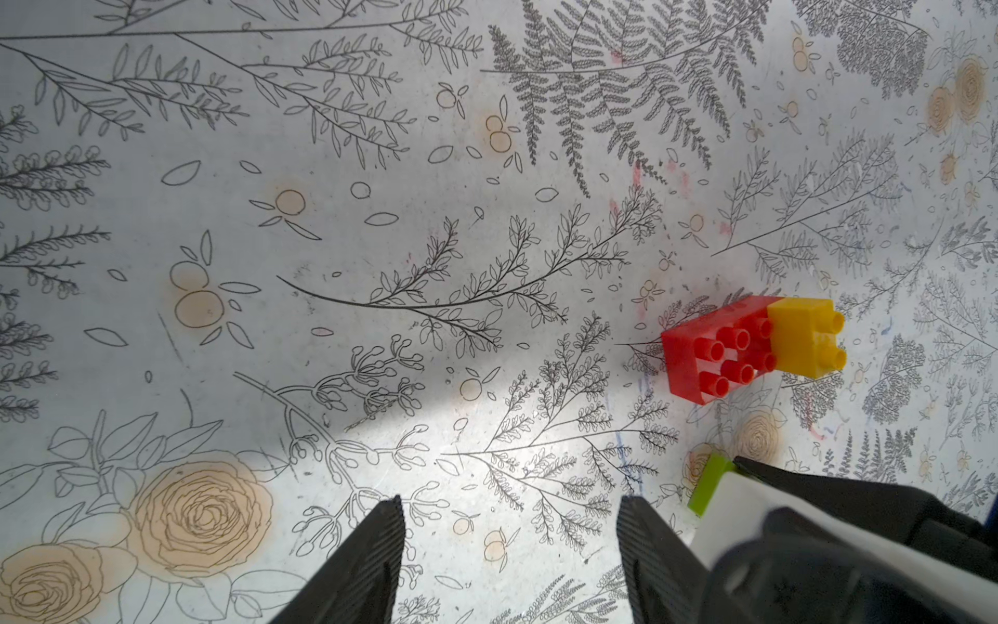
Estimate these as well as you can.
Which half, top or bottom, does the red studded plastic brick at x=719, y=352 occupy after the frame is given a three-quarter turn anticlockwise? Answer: bottom
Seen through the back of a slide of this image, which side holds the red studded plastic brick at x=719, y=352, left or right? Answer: left
